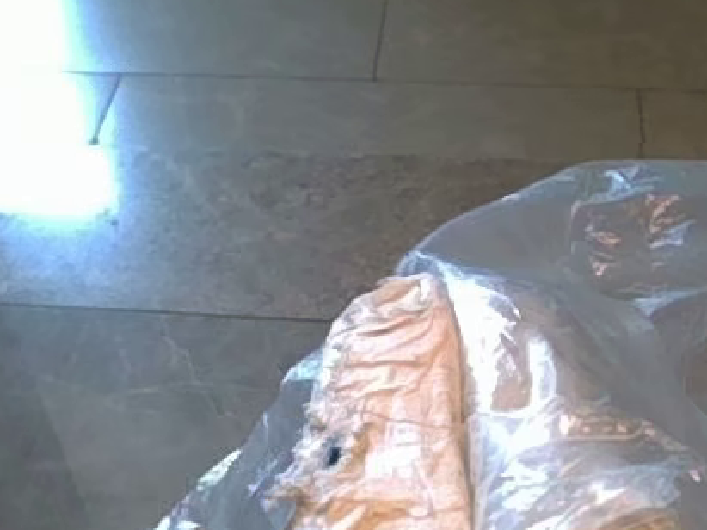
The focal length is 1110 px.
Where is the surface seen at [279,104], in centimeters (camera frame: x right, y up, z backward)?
(-8.7, 18.0, -129.2)

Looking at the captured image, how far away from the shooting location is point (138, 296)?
42.38 inches

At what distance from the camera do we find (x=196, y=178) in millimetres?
1200

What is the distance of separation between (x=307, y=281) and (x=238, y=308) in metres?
0.073

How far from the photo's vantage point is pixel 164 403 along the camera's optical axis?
0.978 meters

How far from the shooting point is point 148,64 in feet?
4.462

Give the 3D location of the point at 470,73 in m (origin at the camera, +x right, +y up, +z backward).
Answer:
(0.133, 0.220, -1.325)

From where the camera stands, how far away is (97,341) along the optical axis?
103.7 cm

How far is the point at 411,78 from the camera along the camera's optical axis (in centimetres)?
131.7

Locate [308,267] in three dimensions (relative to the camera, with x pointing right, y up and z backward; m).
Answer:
(-0.046, -0.005, -1.096)

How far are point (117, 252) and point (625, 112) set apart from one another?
1.892 feet

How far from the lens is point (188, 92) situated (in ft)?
4.316

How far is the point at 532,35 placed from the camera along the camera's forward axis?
1376mm

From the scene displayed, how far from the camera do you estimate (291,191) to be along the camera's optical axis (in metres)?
1.180

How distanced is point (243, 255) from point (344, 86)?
0.968ft
